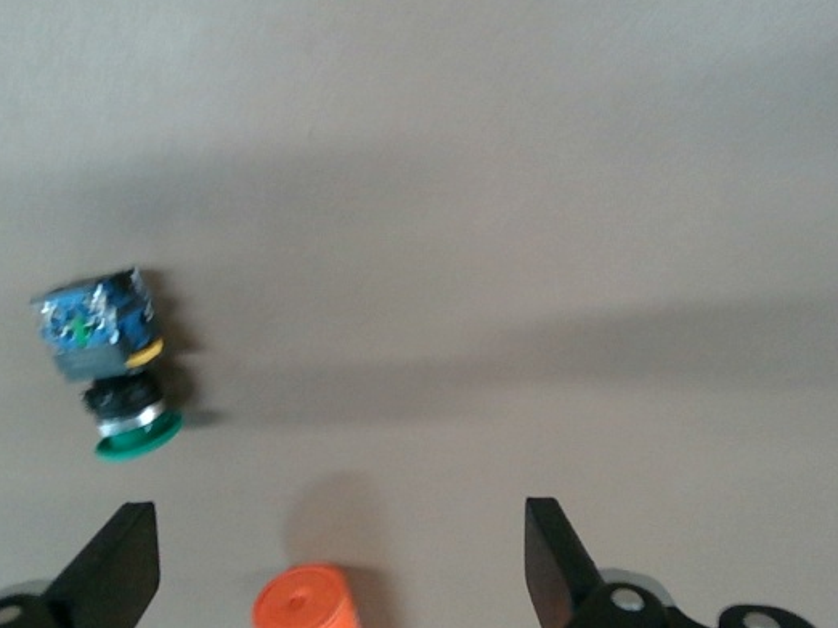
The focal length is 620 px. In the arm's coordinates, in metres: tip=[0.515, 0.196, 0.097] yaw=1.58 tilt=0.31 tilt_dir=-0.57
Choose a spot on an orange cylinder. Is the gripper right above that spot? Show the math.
Orange cylinder: pixel (307, 617)
Where the gripper would land: (401, 343)
Gap right in the image: about -0.040 m
Gap up in the image: about -0.130 m
Image right, in the arm's axes = (cos(yaw), sin(yaw)) = (cos(1.58), sin(1.58)) = (-0.009, 1.000)
Image up, in the arm's axes = (-sin(yaw), cos(yaw)) = (-1.000, -0.009)
Move = gap right * image right + gap up * image up = -0.040 * (-0.009, 1.000) + (-0.130) * (-1.000, -0.009) = (0.130, -0.039) m
Target = tip + move = (0.515, 0.196) + (0.130, -0.039) = (0.645, 0.157) m
Distance to move = sqrt(0.130^2 + (-0.039)^2) = 0.136 m
Lined up (within 0.02 m)? 0.136 >= 0.02, so no
